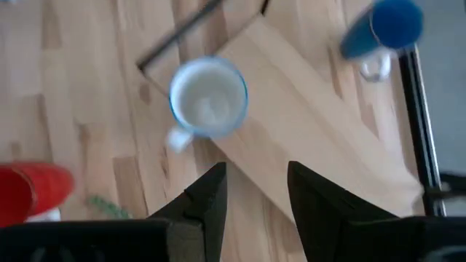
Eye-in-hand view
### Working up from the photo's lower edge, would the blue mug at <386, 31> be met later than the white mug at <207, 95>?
yes

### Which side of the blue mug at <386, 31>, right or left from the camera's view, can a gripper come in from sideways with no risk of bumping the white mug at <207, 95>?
right

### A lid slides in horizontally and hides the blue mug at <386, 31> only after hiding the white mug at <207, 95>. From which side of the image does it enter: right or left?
left

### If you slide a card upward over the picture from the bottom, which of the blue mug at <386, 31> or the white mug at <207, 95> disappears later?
the blue mug

